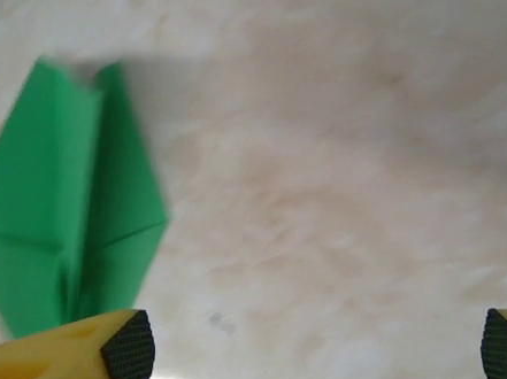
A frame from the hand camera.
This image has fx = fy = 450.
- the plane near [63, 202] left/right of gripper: Left
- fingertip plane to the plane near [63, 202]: 0.134 meters
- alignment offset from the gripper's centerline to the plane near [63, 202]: Left 0.132 meters, then down 0.049 meters
